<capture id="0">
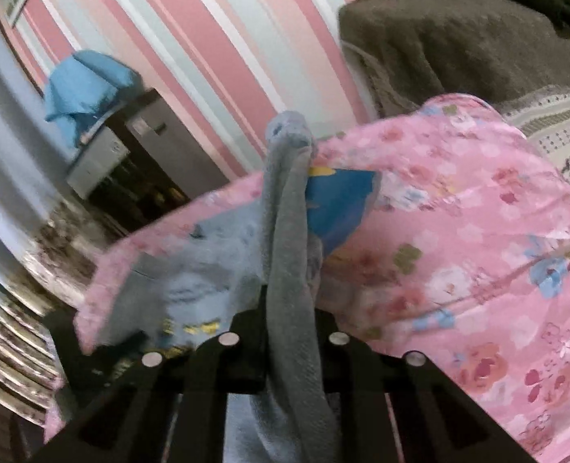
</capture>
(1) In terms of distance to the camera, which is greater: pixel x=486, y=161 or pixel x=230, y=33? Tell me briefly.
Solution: It's pixel x=230, y=33.
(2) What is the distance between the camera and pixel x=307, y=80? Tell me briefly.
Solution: I'd estimate 72.4 centimeters.
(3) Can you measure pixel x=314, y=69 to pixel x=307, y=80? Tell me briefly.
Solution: ~4.8 centimeters
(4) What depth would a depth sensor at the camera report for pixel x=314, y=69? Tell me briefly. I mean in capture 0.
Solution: It's roughly 69.3 centimeters from the lens.
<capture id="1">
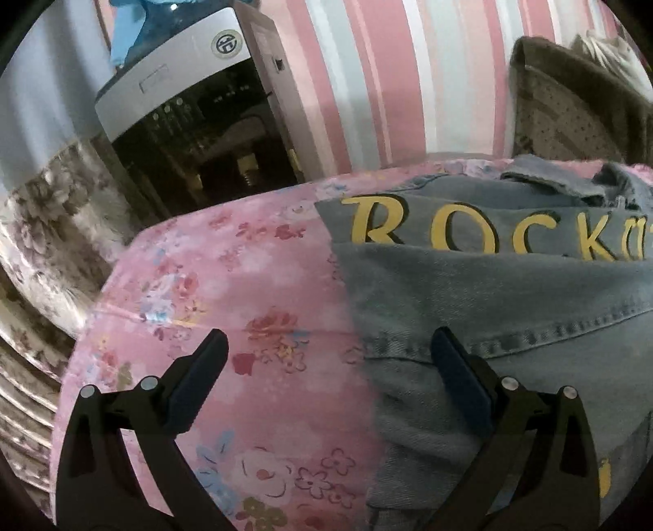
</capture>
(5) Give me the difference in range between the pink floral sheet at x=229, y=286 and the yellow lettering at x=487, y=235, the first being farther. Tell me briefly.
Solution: By about 6.9 centimeters.
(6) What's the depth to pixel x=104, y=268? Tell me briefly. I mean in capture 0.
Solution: Somewhere near 59.5 centimeters.
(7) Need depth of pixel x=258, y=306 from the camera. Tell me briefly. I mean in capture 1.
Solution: The camera is 17.5 centimeters from pixel x=258, y=306.
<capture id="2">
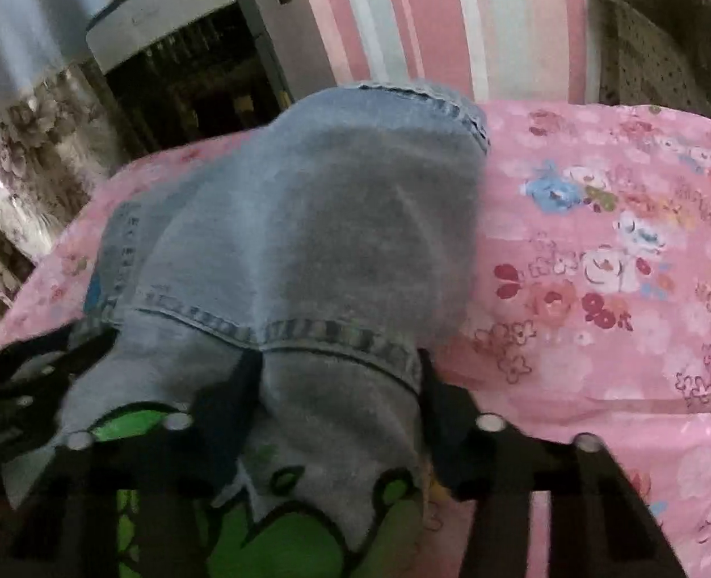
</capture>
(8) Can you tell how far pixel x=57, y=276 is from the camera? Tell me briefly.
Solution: Pixel x=57, y=276 sits about 30.6 centimeters away.
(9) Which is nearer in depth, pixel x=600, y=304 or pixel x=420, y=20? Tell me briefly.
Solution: Pixel x=600, y=304 is in front.
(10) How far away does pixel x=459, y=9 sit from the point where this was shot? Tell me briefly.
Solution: Approximately 55.0 centimeters.
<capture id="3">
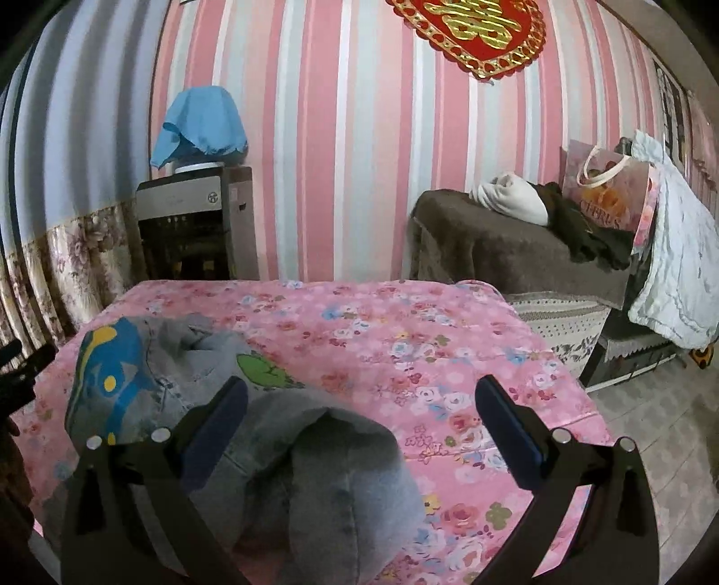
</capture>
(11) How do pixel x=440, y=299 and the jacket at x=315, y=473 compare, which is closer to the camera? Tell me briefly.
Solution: It looks like the jacket at x=315, y=473 is nearer.
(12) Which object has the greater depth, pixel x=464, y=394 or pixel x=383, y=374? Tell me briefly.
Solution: Pixel x=383, y=374 is further away.
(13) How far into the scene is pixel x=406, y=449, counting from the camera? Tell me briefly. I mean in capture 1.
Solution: It's about 8.8 centimeters away.
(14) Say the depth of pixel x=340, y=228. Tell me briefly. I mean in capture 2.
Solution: Roughly 11.4 centimeters.
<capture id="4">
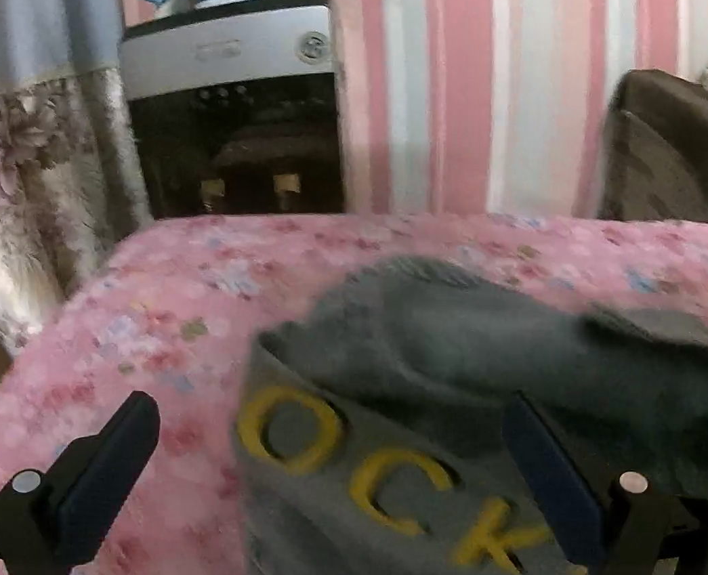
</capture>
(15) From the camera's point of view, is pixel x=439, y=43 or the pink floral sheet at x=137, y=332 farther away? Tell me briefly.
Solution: Pixel x=439, y=43.
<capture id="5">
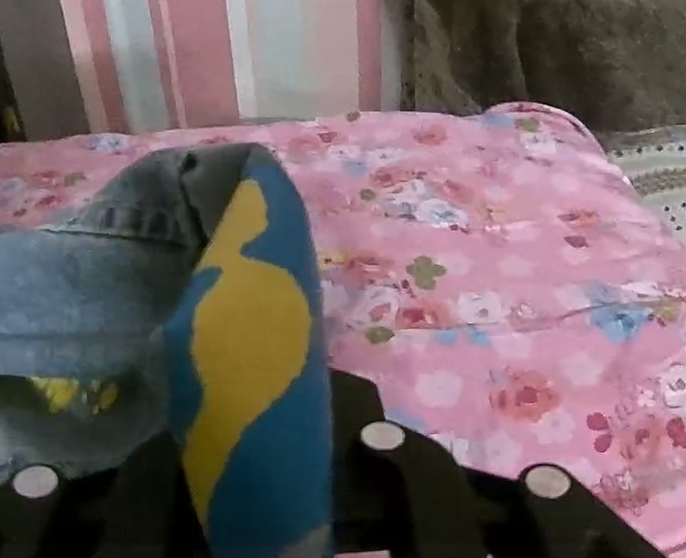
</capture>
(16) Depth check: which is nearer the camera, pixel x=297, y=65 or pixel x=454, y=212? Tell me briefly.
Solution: Closer: pixel x=454, y=212
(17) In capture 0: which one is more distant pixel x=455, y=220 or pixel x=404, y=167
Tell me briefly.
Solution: The farther one is pixel x=404, y=167.
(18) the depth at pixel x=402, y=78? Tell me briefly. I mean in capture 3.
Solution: 82.3 centimeters or so.
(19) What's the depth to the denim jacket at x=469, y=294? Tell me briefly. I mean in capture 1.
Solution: Looks like 10.6 centimeters.
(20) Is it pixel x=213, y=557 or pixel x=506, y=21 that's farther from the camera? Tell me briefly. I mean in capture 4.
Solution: Pixel x=506, y=21, I'd say.
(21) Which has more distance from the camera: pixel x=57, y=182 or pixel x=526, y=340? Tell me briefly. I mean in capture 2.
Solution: Pixel x=57, y=182 is further away.
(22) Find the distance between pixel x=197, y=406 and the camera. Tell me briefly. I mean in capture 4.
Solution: Its depth is about 26.9 centimeters.
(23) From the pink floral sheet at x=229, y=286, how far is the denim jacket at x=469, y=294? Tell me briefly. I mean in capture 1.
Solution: Roughly 17.4 centimeters.
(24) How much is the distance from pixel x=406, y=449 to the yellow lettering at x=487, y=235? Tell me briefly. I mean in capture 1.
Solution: Roughly 12.5 centimeters.
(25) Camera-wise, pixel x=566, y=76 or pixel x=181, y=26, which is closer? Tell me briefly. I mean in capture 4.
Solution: The closer one is pixel x=181, y=26.
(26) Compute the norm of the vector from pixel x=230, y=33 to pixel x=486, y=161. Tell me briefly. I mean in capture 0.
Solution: About 78.3 centimeters apart.
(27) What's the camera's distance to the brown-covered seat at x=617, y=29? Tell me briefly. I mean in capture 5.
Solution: 47.0 centimeters or so.
